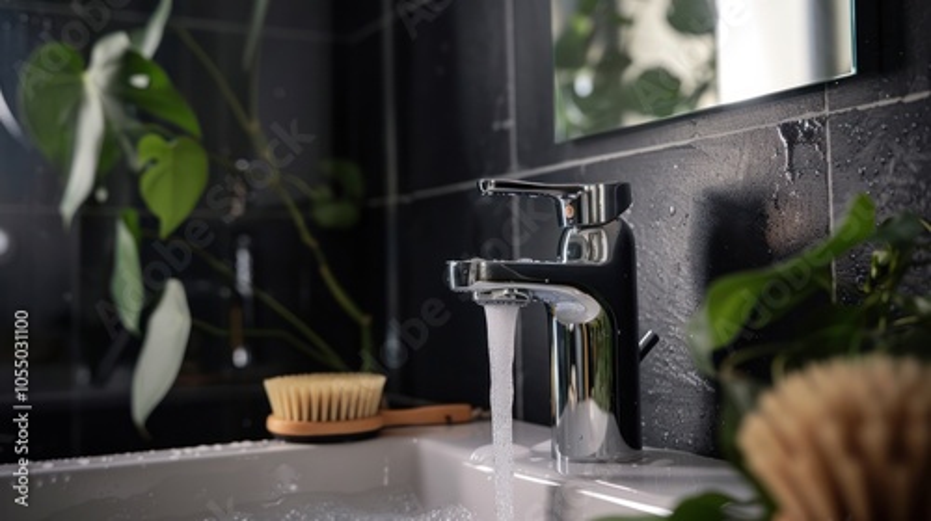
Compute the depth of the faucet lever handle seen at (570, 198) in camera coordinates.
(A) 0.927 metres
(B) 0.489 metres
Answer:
A
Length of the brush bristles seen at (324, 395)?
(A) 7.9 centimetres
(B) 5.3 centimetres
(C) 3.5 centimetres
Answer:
A
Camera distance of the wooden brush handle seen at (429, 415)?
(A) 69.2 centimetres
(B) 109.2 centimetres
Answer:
B
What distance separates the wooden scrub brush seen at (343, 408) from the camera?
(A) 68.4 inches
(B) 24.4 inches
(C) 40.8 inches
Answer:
C
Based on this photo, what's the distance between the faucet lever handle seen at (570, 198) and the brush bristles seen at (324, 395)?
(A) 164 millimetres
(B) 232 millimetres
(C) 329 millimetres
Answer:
B
